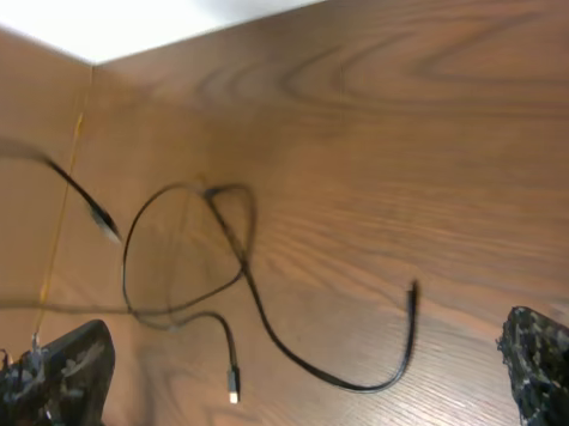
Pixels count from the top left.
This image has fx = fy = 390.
<question>What's the distance from my viewpoint to pixel x=551, y=226? Don't use digits.</question>
<answer>Two hundred ninety-nine millimetres.</answer>
<question>Given pixel x=35, y=326 and pixel x=466, y=46, return the one closer to the camera.</question>
<answer>Pixel x=466, y=46.</answer>
<question>Along the viewing direction, how far away is pixel x=464, y=163? Don't use digits.</question>
<answer>Three hundred fifty-one millimetres.</answer>
<question>how far is it pixel x=373, y=127 to pixel x=421, y=274
Don't use digits.</question>
<answer>One hundred sixty-six millimetres.</answer>
<question>Can you tell me which is farther away, pixel x=373, y=127 or pixel x=534, y=122?</question>
<answer>Pixel x=373, y=127.</answer>
<question>What's the depth to pixel x=421, y=274? Don't use digits.</question>
<answer>Three hundred sixty-five millimetres.</answer>
<question>Could you work out the distance between pixel x=466, y=46 and pixel x=35, y=326? Don't use digits.</question>
<answer>One thousand one hundred fifty-four millimetres.</answer>
<question>Compute the norm of the vector from pixel x=534, y=122 to pixel x=464, y=163. Don't use digits.</question>
<answer>Sixty-four millimetres.</answer>
